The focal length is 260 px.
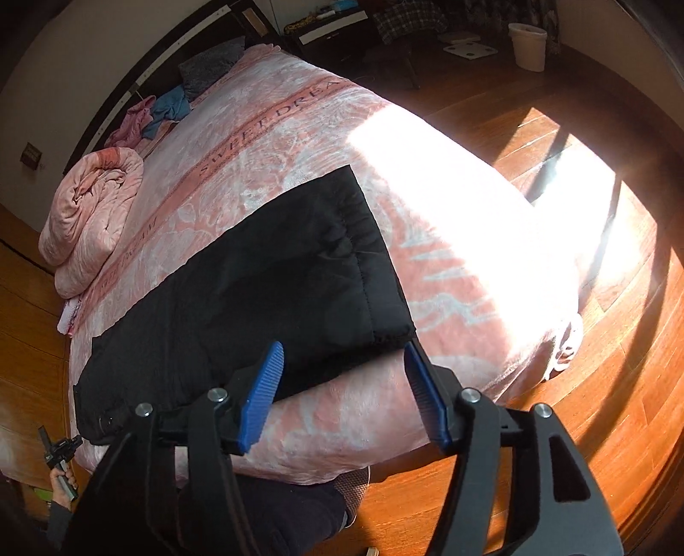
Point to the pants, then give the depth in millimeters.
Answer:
(257,291), 239 millimeters

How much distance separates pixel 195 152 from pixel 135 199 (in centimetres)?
45.8

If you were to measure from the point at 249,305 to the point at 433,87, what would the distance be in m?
1.378

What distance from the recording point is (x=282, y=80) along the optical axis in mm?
593

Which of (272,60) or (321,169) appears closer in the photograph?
(321,169)

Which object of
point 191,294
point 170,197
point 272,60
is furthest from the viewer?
point 272,60

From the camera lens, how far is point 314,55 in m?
1.125

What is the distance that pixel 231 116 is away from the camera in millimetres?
591

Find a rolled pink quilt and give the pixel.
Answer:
(90,214)

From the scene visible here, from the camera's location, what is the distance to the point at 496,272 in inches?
7.38

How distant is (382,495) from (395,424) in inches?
22.33

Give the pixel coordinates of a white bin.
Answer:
[528,45]

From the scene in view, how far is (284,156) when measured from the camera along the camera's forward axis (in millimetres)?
367

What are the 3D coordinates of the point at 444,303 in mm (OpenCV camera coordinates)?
(79, 18, 192)

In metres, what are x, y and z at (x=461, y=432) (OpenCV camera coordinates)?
(0.034, 0.044, 0.061)

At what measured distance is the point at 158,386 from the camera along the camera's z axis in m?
0.262

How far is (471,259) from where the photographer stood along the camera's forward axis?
0.200 m

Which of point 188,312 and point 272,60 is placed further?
point 272,60

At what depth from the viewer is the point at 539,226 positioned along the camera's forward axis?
0.626 feet

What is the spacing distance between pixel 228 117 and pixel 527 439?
2.765 feet
